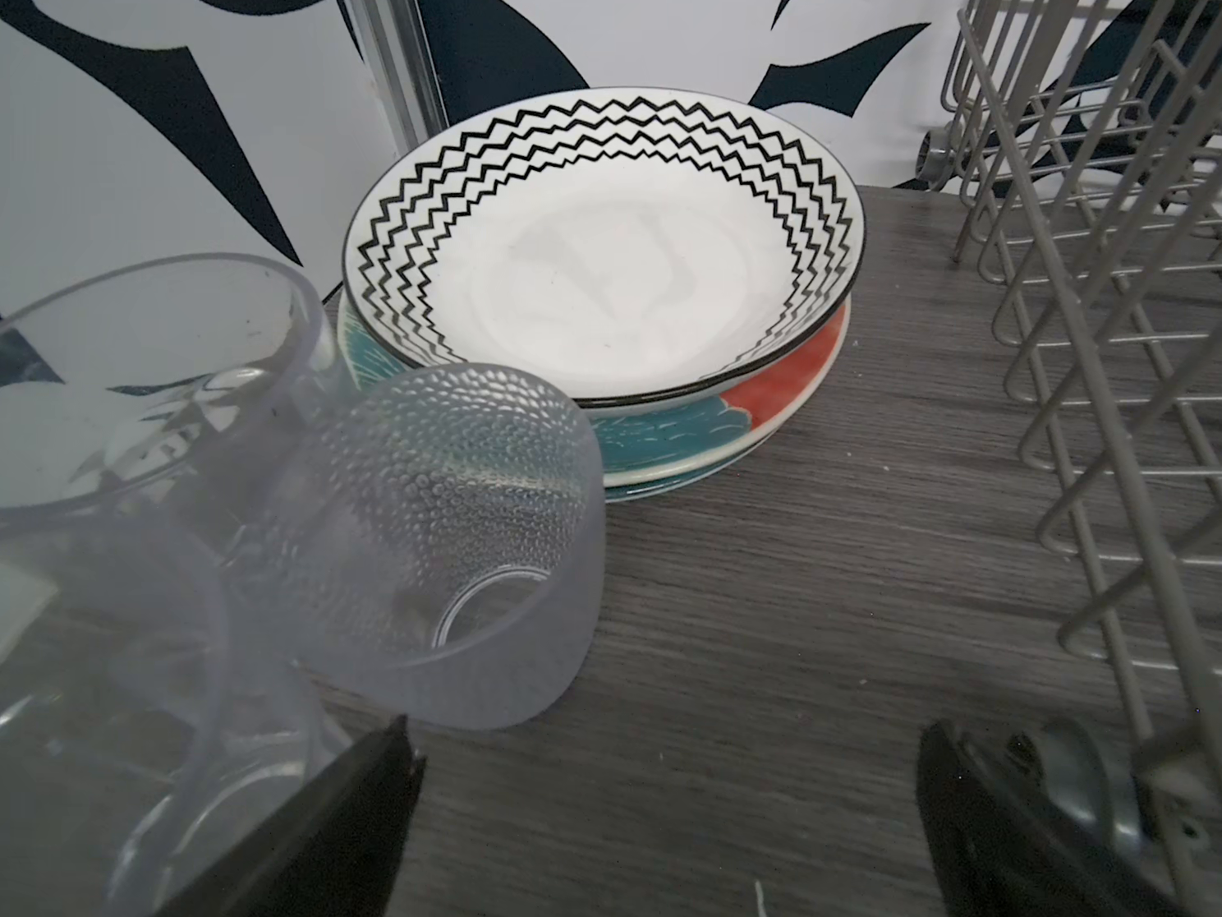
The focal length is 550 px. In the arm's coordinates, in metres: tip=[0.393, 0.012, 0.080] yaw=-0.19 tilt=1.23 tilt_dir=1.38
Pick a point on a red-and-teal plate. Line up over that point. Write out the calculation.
Red-and-teal plate: pixel (783, 388)
Spot straight below the gripper: (654, 845)
Error right in the image ≈ 0.042 m
Error up in the image ≈ 0.109 m
Image right, in the arm's axes = (cos(yaw), sin(yaw)) = (cos(-0.19), sin(-0.19)) = (0.982, -0.189)
Image up, in the arm's axes = (-sin(yaw), cos(yaw)) = (0.189, 0.982)
Move = error right × image right + error up × image up = 0.042 × (0.982, -0.189) + 0.109 × (0.189, 0.982) = (0.062, 0.099) m
New position = tip + move = (0.393, 0.012) + (0.062, 0.099) = (0.455, 0.111) m
Distance to move = √(0.062² + 0.099²) = 0.117 m
Lined up before the move (within 0.02 m)? 0.117 ≥ 0.02, so no
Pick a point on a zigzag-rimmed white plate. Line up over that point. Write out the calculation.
Zigzag-rimmed white plate: pixel (602, 249)
Spot straight below the gripper: (654, 845)
Error right in the image ≈ -0.024 m
Error up in the image ≈ 0.221 m
Image right, in the arm's axes = (cos(yaw), sin(yaw)) = (cos(-0.19), sin(-0.19)) = (0.982, -0.189)
Image up, in the arm's axes = (-sin(yaw), cos(yaw)) = (0.189, 0.982)
Move = error right × image right + error up × image up = -0.024 × (0.982, -0.189) + 0.221 × (0.189, 0.982) = (0.018, 0.222) m
New position = tip + move = (0.393, 0.012) + (0.018, 0.222) = (0.411, 0.234) m
Distance to move = √(0.018² + 0.222²) = 0.223 m
Lined up before the move (within 0.02 m)? 0.223 ≥ 0.02, so no
